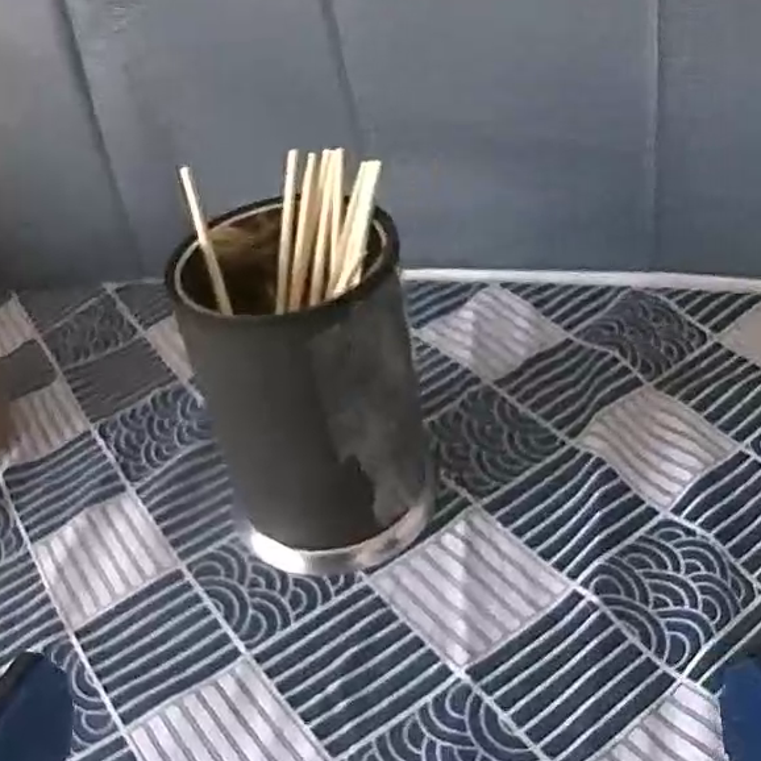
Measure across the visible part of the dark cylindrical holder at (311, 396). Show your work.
Actual size ≈ 10.0 cm
Opposite edges: (209, 413), (416, 382)
Size in the image = √((416 − 209)² + (413 − 382)²) = 209 px
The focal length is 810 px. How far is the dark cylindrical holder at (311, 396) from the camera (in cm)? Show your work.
Depth = focal length × actual size / size in the image = 810 × 10.0 / 209 = 38.8 cm
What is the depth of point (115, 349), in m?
0.61
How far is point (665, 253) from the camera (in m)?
0.56
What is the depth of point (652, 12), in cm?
43.3
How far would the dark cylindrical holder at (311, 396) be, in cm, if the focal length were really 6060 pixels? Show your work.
Depth = focal length × actual size / size in the image = 6060 × 10.0 / 209 = 290.0 cm
